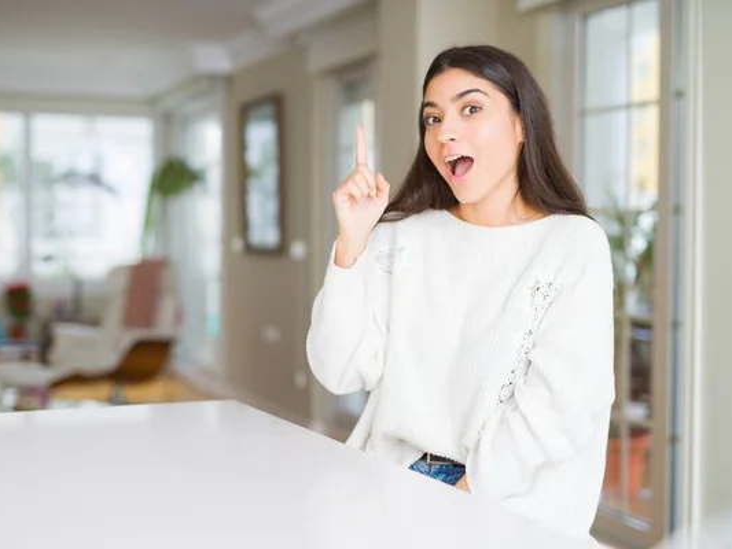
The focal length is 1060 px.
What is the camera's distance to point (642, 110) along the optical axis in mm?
3640

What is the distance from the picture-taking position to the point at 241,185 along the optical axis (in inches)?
284

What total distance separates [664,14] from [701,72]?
35 centimetres

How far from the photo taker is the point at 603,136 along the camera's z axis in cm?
384

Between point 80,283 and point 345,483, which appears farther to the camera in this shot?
point 80,283

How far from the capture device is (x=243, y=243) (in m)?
7.18

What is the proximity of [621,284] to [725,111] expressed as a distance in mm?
821

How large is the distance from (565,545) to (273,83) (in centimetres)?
605

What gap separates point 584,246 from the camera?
1.52 metres

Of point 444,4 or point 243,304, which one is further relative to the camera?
point 243,304

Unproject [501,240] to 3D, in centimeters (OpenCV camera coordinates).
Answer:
(21, -5, 159)

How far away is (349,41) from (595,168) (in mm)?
1983

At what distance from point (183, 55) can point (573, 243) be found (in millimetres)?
6936

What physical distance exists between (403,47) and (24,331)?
5650mm

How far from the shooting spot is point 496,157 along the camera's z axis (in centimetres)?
159

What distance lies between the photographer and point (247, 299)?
7.21m

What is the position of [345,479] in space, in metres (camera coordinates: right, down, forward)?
(-0.02, 0.21, 1.09)

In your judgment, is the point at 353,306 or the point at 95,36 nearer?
the point at 353,306

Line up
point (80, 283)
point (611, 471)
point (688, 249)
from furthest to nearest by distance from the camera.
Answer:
1. point (80, 283)
2. point (611, 471)
3. point (688, 249)

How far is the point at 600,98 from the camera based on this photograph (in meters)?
3.84

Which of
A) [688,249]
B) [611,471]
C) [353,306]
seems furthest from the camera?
[611,471]

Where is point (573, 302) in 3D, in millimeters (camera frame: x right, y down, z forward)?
(290, 39, 1479)

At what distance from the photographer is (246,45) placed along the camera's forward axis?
7052 mm
